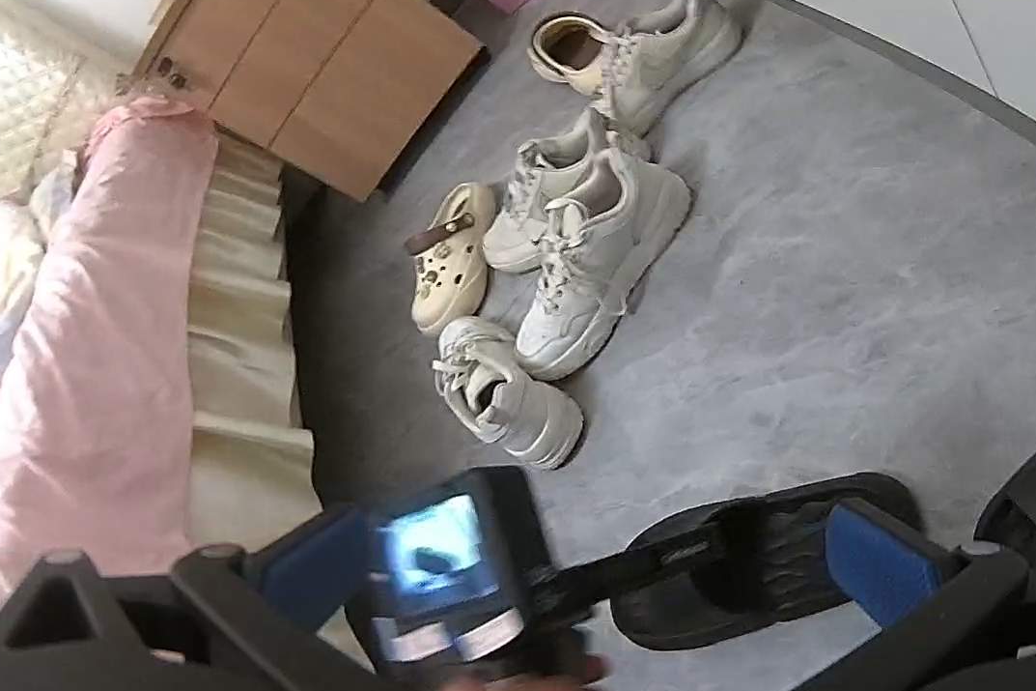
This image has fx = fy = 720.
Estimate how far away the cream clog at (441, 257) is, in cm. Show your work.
Physical size: about 11.4 cm
Opposite edges: (411, 255), (486, 262)
Size in pixels = sqrt((486 - 411)^2 + (262 - 255)^2) = 75 px
Distance = focal length * physical size / size in pixels = 720 * 11.4 / 75 = 109.4 cm
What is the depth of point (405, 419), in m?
1.076
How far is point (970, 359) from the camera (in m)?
0.540
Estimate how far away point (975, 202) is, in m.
0.582
